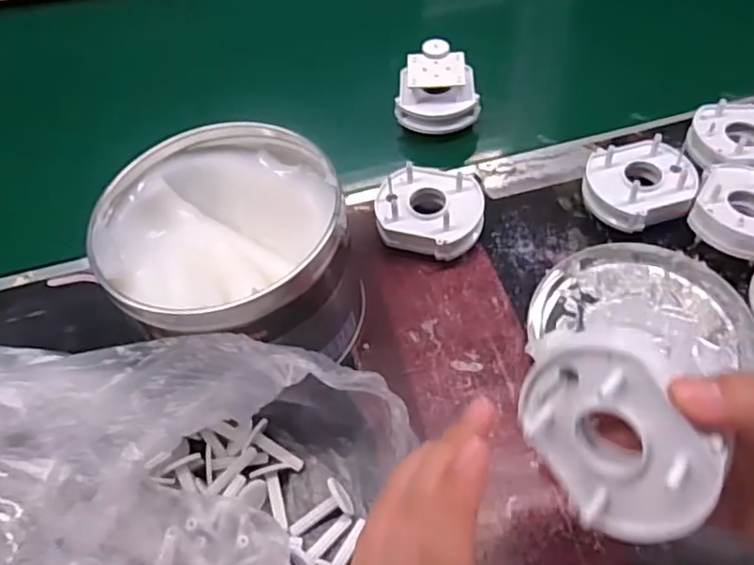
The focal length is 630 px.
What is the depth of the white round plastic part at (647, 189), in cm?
42.5
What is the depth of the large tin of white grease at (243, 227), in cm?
35.7
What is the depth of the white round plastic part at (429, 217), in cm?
42.1
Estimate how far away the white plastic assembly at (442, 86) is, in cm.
49.2
